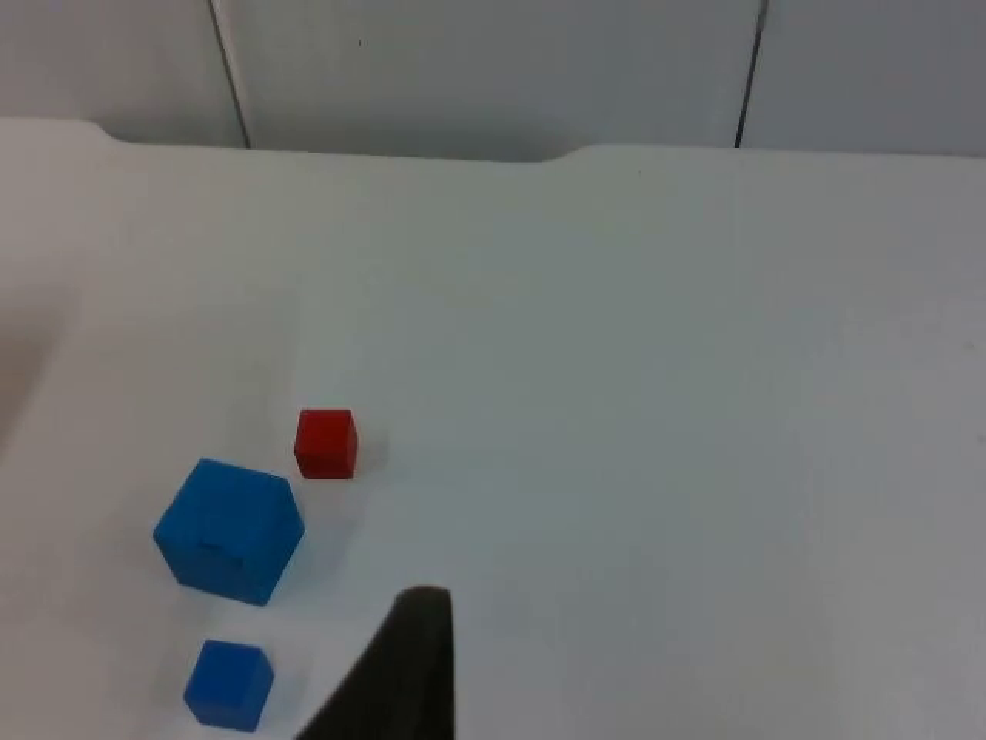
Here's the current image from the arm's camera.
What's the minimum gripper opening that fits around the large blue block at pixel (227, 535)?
6.8 centimetres.
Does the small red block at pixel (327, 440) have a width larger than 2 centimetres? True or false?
True.
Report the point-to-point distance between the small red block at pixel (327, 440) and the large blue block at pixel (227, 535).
8.8 centimetres.
